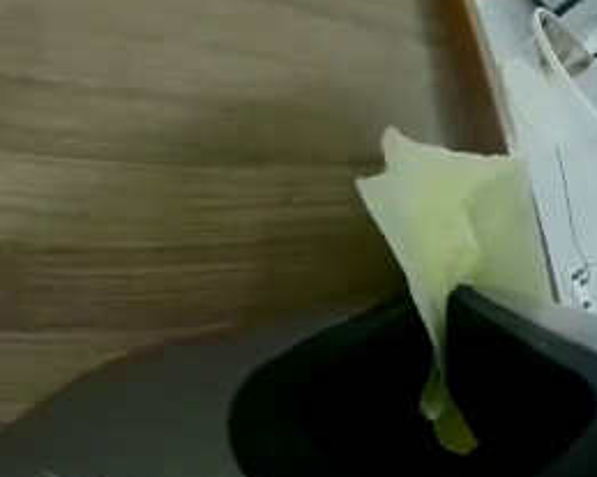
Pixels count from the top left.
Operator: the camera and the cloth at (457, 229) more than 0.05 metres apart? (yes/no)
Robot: Yes
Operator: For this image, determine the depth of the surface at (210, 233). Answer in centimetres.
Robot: About 9.8 centimetres
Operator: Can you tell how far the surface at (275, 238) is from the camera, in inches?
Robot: About 4.0 inches
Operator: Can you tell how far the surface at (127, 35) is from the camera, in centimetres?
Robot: About 9.3 centimetres
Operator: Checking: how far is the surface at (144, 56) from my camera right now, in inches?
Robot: About 3.7 inches
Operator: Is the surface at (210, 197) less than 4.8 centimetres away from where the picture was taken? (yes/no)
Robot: No
